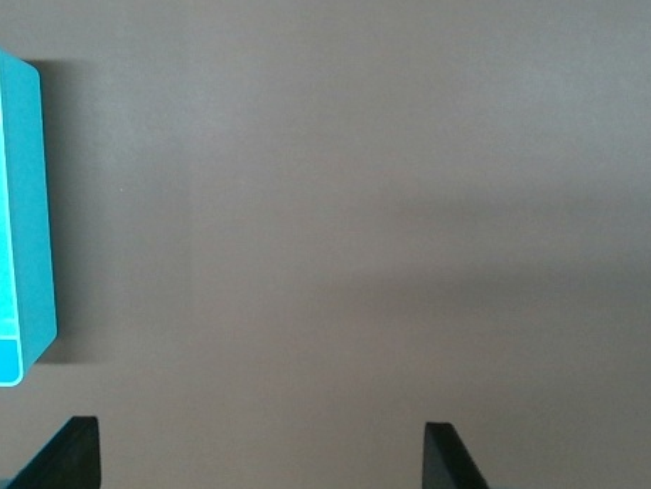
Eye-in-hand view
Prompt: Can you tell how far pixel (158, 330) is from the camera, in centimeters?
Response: 61.2 centimeters

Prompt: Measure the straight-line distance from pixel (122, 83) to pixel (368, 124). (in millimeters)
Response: 262 millimeters

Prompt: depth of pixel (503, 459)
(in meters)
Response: 0.659 meters

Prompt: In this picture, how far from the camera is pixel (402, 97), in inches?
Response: 22.9 inches

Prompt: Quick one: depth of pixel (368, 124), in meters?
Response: 0.585 meters

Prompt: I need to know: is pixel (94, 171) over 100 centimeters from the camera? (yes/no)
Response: No

